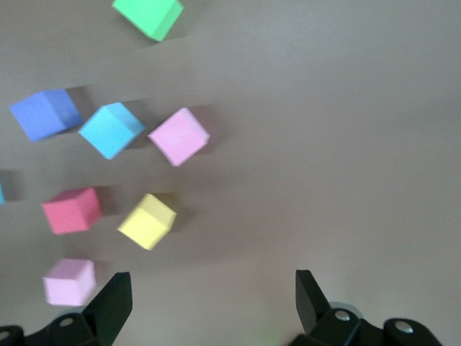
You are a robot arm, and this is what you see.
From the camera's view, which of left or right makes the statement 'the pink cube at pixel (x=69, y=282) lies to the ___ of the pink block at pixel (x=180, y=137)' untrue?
right

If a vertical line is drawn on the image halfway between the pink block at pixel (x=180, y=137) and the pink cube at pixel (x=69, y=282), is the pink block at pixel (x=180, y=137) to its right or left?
right

